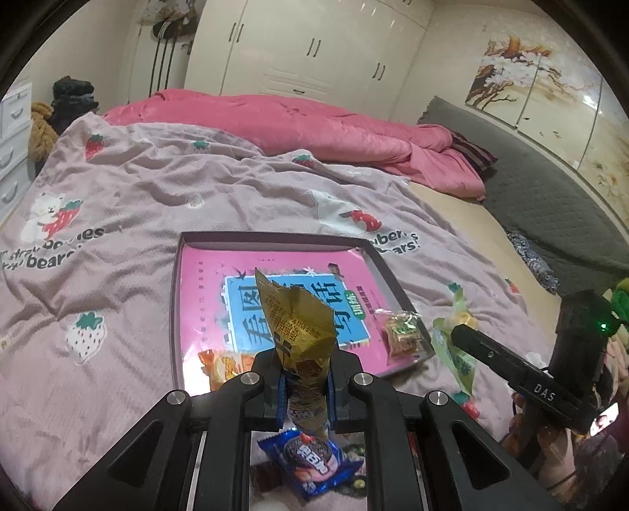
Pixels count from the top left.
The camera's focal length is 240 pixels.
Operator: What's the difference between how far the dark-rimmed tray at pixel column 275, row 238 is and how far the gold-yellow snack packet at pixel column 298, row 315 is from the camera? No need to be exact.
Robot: My estimate is 11 in.
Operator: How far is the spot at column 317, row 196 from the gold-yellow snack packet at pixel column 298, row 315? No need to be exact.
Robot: Looks like 16 in.
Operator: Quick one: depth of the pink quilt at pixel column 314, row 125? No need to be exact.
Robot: It's roughly 28 in from the lens.
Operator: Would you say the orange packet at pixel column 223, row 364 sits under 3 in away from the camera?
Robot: no
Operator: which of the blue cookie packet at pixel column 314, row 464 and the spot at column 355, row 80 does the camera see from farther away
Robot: I think the spot at column 355, row 80.
